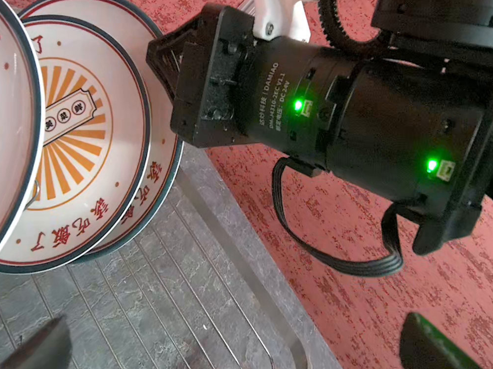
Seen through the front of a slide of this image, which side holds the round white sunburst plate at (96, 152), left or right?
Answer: Left
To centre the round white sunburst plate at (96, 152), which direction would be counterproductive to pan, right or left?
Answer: Right
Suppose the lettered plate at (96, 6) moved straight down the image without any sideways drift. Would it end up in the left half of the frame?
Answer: Yes
